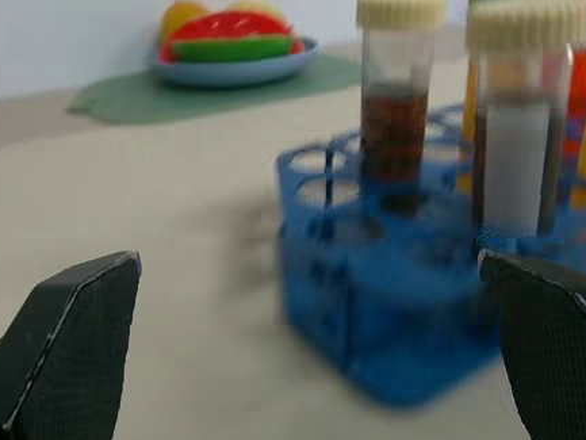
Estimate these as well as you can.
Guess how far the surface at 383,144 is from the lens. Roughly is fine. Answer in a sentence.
The z-distance from the camera to the surface at 383,144 is 25cm.
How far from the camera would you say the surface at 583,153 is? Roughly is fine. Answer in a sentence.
The z-distance from the camera to the surface at 583,153 is 24cm.
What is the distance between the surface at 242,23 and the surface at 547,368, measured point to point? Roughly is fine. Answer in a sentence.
The surface at 242,23 and the surface at 547,368 are 58cm apart.
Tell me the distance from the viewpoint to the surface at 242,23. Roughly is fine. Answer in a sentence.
The surface at 242,23 lies at roughly 60cm from the camera.
